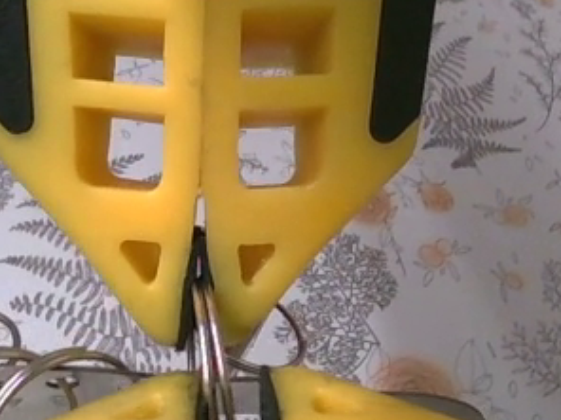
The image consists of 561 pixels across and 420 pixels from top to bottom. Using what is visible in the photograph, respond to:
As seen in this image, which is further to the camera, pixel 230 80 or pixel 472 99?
pixel 472 99

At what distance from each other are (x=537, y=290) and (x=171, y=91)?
334 mm

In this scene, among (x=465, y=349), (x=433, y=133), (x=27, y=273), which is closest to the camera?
(x=27, y=273)

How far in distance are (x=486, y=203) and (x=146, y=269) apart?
1.116 ft

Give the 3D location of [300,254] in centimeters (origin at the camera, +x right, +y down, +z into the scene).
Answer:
(0.2, 0.5, 9.6)

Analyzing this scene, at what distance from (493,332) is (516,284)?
3.3cm

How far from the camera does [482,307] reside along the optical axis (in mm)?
371

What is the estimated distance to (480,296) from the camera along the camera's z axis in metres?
0.38

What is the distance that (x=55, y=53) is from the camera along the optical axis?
83 millimetres

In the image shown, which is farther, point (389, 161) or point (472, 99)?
point (472, 99)

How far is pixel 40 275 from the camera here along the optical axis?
33.0cm

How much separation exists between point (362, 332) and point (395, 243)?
55 mm

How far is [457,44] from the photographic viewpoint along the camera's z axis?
0.48 metres

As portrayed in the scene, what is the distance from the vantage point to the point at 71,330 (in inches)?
12.57

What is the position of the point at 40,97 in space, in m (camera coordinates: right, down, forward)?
(-0.028, -0.013, 0.084)

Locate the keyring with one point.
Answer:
[215,350]

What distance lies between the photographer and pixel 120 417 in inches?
3.11

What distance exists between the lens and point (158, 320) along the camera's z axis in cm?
9.5
